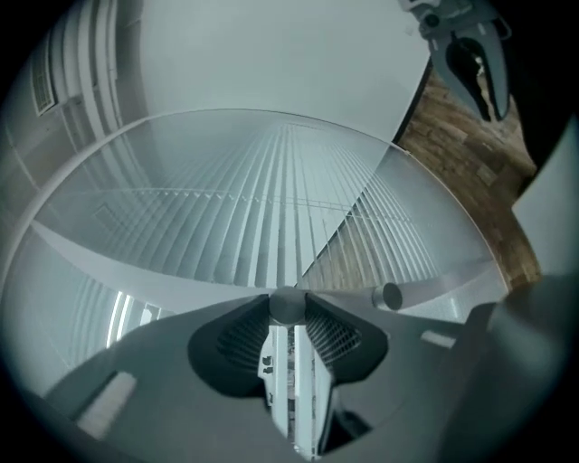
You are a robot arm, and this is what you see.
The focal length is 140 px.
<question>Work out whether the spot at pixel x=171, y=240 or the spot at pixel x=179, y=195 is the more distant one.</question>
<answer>That would be the spot at pixel x=179, y=195.</answer>
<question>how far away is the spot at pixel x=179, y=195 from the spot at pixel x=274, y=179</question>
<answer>approx 18 cm</answer>
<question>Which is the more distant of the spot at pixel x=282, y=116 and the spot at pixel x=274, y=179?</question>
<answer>My answer is the spot at pixel x=282, y=116.</answer>
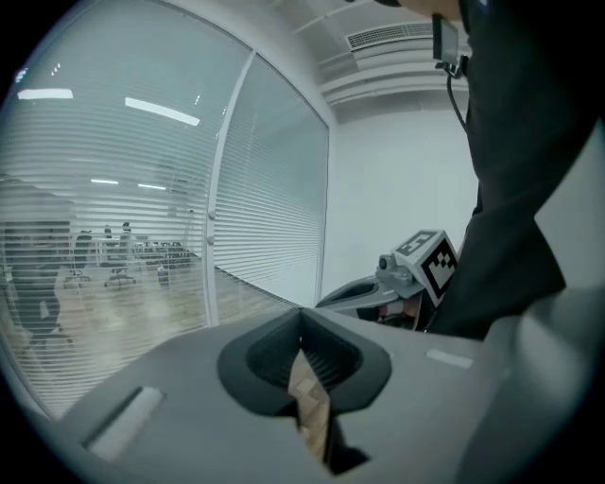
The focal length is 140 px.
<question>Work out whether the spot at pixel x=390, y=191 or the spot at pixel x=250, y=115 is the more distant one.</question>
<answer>That would be the spot at pixel x=390, y=191.</answer>
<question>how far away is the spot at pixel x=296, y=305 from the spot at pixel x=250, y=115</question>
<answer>approx 126 cm</answer>
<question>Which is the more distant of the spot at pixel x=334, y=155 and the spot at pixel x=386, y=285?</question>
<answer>My answer is the spot at pixel x=334, y=155.</answer>
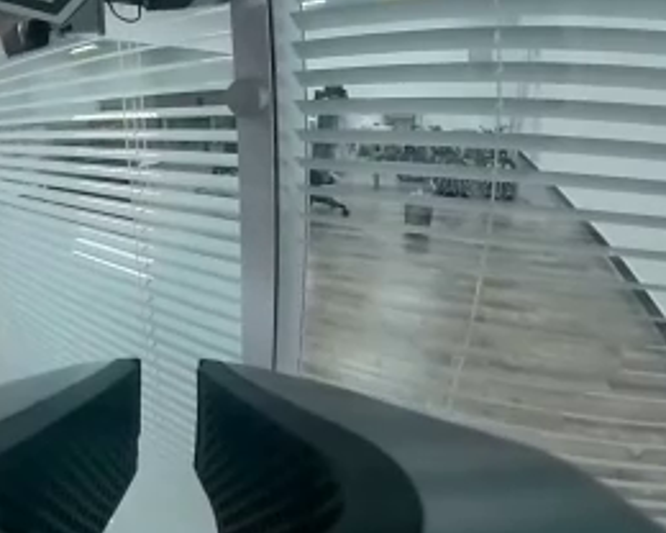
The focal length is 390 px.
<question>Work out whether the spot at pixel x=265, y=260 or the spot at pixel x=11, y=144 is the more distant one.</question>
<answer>That would be the spot at pixel x=11, y=144.</answer>
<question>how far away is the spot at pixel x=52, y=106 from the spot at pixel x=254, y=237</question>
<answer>approx 30 cm</answer>
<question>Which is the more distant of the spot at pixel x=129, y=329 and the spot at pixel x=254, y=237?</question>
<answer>My answer is the spot at pixel x=129, y=329.</answer>
